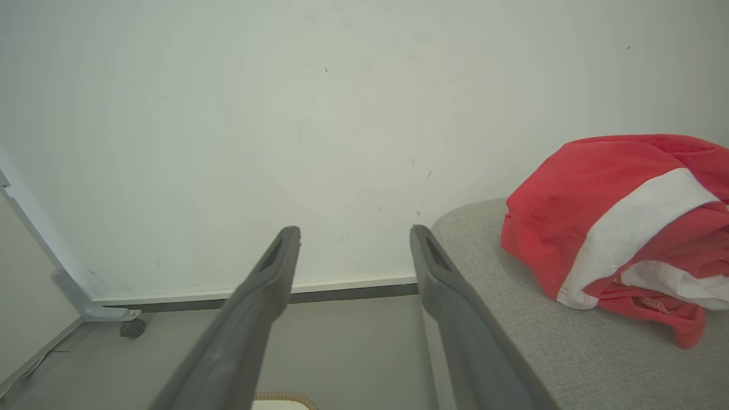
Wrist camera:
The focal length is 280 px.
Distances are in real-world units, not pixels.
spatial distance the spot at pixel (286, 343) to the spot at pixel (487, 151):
66.1 cm
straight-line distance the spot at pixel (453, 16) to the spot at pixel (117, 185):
85.6 cm
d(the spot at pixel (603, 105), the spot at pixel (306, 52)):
56.2 cm
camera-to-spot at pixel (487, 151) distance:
56.5 cm
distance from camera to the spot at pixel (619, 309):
22.3 cm
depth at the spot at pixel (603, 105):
49.9 cm
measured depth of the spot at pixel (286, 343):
71.7 cm
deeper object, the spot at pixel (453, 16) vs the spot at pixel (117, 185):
the spot at pixel (117, 185)
